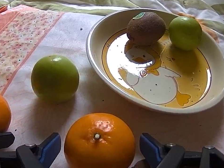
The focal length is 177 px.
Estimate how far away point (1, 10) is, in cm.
34.6
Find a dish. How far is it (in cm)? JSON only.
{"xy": [94, 53], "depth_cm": 21.3}
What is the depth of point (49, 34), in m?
0.28
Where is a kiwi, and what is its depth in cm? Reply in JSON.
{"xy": [146, 25], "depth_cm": 21.9}
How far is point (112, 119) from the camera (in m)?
0.12
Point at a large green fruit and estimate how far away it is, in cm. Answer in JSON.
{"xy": [55, 81], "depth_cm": 17.4}
